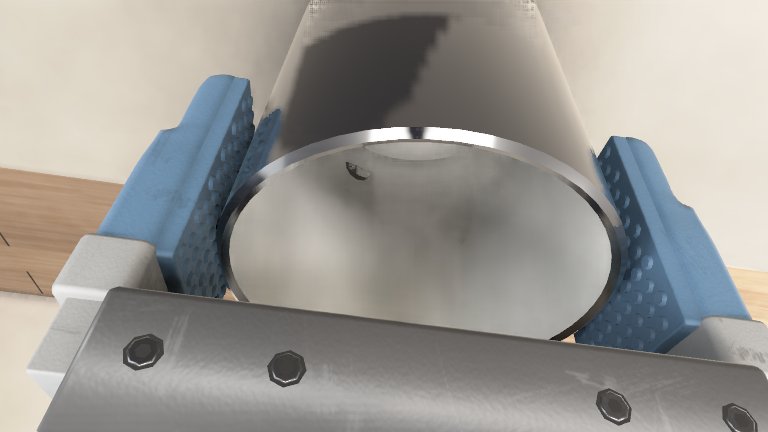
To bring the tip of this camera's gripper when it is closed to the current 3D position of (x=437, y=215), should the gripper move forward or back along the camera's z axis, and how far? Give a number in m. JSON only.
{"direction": "forward", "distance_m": 0.045}

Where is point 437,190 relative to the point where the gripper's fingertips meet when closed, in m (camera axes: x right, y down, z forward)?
(0.010, 0.004, 0.053)

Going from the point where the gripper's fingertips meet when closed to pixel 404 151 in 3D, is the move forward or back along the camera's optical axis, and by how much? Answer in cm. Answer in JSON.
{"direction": "forward", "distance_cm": 6.2}

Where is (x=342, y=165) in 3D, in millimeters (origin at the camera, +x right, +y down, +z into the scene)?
(-15, -19, 179)

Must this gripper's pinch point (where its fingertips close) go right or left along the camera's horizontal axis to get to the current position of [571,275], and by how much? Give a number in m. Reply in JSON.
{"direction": "right", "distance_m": 0.037}

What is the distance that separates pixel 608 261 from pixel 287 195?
0.089 metres

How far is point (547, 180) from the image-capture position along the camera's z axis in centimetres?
14.5

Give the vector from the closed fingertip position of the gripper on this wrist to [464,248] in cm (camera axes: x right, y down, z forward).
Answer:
(1.7, 2.5, 3.2)

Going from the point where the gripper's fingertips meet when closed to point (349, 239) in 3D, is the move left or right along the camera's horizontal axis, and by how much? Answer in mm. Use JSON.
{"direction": "left", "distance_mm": 21}

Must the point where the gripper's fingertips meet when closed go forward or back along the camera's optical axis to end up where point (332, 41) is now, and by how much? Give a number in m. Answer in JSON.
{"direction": "back", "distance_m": 0.025}

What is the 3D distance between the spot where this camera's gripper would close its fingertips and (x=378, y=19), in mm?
40

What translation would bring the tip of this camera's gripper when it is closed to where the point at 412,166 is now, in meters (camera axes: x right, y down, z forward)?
(0.002, -0.006, 0.063)

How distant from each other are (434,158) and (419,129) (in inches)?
4.68

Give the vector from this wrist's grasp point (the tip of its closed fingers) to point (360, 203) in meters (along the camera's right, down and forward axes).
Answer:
(-0.018, 0.009, 0.044)

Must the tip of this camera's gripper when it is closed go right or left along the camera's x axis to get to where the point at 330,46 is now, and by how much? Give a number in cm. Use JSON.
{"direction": "left", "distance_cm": 2.1}

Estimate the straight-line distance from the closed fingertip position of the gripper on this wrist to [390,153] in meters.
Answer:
0.065

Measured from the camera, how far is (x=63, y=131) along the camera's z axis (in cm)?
20.9

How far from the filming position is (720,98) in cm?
17.9

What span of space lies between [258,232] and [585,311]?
0.082m

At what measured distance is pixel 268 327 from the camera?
0.214ft
